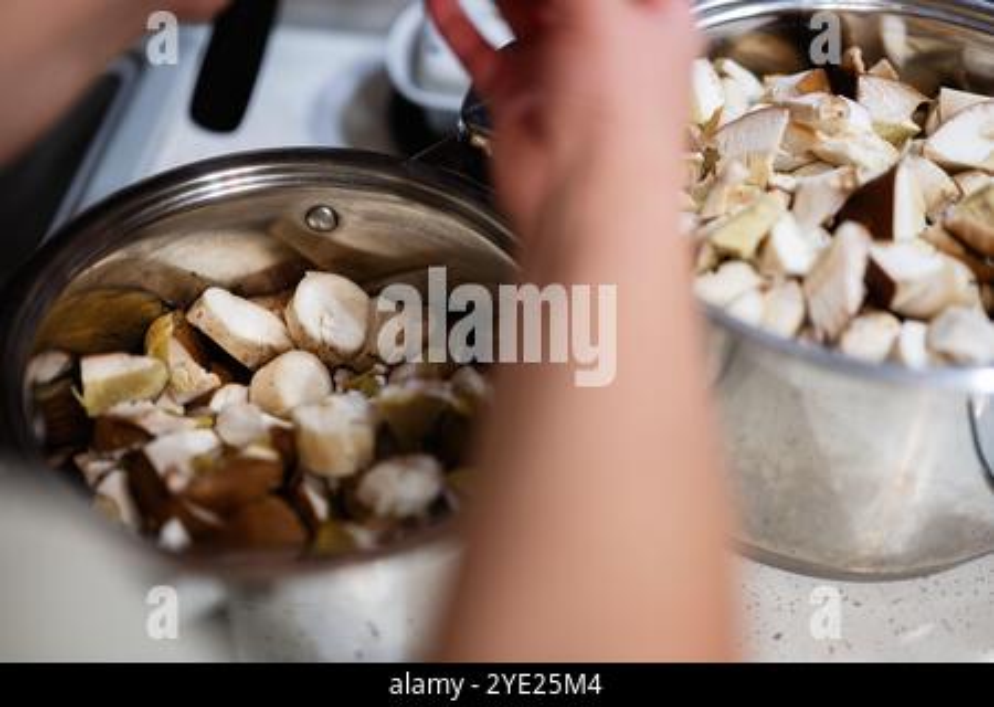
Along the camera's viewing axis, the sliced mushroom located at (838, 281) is 73 cm out.
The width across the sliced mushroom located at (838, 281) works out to 2 cm.
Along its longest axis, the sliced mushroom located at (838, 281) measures 5 cm.
